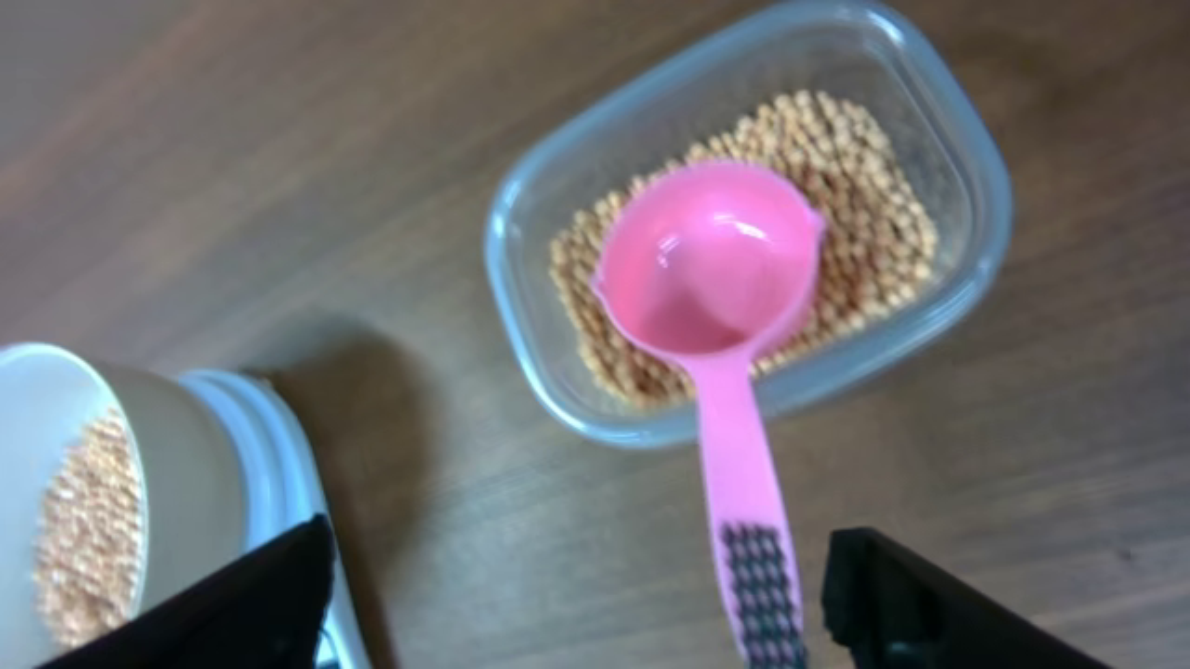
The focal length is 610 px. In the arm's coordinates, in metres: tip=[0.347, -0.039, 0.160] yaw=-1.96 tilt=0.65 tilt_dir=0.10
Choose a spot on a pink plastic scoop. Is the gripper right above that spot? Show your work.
Pink plastic scoop: at (709, 268)
Where the gripper would land: (726, 469)
Gap right in the picture ~ 0.003 m
Gap up in the picture ~ 0.072 m
Picture right, in the arm's axes = (cos(yaw), sin(yaw)) = (cos(-1.96), sin(-1.96)) = (-0.379, -0.925)
Picture up, in the arm's axes = (-sin(yaw), cos(yaw)) = (0.925, -0.379)
Move = gap right * picture right + gap up * picture up = 0.003 * (-0.379, -0.925) + 0.072 * (0.925, -0.379) = (0.065, -0.030) m
New position = tip + move = (0.347, -0.039) + (0.065, -0.030) = (0.412, -0.069) m
Distance to move = sqrt(0.065**2 + (-0.030)**2) = 0.072 m
Lined up (within 0.02 m)? 0.072 >= 0.02, so no
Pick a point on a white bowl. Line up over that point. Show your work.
White bowl: at (60, 389)
Where the gripper would land: (726, 469)
Gap right in the picture ~ -0.324 m
Gap up in the picture ~ 0.031 m
Picture right, in the arm's axes = (cos(yaw), sin(yaw)) = (cos(-1.96), sin(-1.96)) = (-0.379, -0.925)
Picture up, in the arm's axes = (-sin(yaw), cos(yaw)) = (0.925, -0.379)
Move = gap right * picture right + gap up * picture up = -0.324 * (-0.379, -0.925) + 0.031 * (0.925, -0.379) = (0.151, 0.288) m
New position = tip + move = (0.347, -0.039) + (0.151, 0.288) = (0.498, 0.249) m
Distance to move = sqrt(0.151**2 + 0.288**2) = 0.325 m
Lined up before the move (within 0.02 m)? 0.325 >= 0.02, so no
